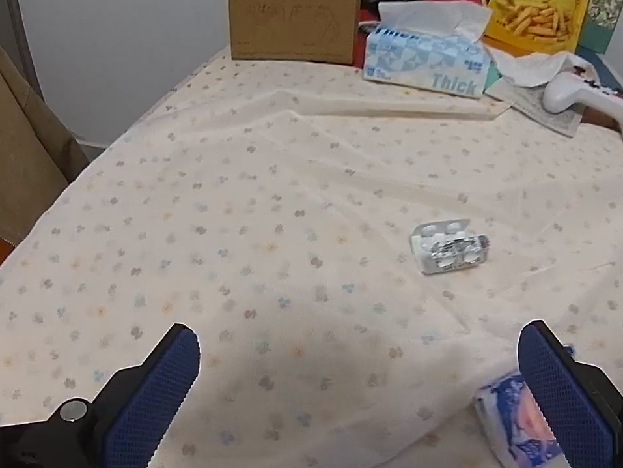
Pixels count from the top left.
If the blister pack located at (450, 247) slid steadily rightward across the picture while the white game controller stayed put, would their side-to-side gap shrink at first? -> yes
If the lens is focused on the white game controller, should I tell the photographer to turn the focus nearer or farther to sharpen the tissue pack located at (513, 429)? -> nearer
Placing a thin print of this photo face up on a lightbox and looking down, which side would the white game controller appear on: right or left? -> right
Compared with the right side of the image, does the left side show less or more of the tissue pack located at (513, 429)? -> less
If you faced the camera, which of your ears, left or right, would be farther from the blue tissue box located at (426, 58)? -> right
